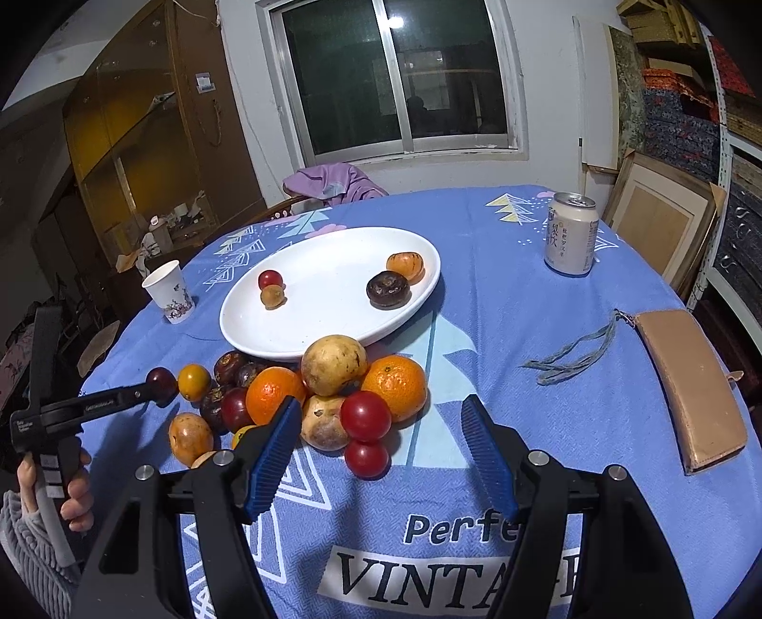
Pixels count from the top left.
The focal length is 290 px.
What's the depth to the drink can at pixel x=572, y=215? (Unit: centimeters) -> 25.5
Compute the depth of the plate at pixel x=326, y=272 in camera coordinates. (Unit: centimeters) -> 38.3
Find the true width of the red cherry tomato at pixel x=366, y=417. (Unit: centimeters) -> 3.0
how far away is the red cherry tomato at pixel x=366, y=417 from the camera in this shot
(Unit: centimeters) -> 16.4
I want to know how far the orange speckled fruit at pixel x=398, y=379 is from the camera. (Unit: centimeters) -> 18.8
